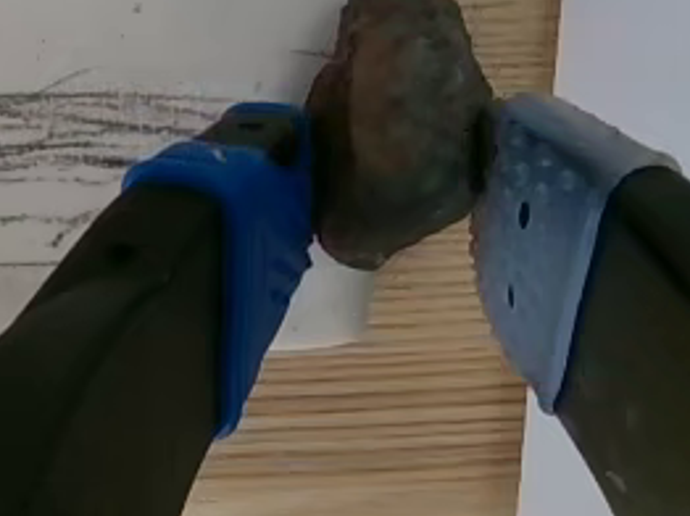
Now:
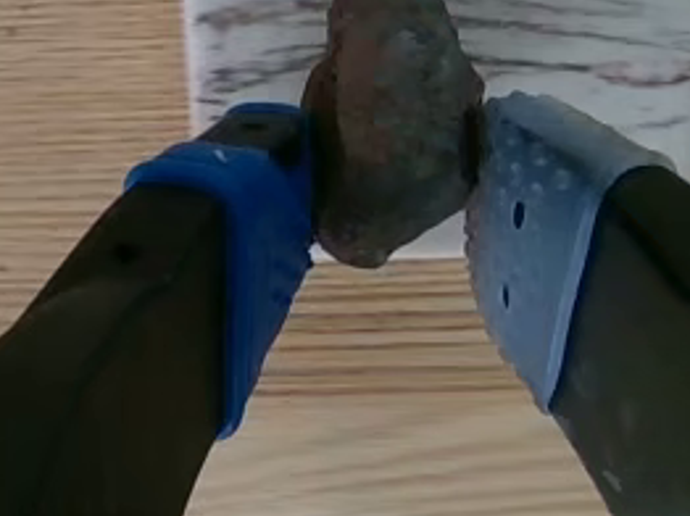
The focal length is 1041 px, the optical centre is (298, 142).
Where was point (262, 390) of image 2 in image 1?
hidden
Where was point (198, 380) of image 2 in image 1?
on the gripper
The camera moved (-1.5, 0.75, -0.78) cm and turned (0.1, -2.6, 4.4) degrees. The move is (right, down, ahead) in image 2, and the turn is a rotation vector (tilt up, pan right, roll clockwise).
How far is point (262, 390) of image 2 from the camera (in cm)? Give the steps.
In image 1: hidden, so can't triangulate
Depth by eye ≈ 15.3 cm
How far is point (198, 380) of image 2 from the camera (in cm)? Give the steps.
In image 1: it moves with the camera, so can't triangulate
Depth by eye ≈ 11.0 cm
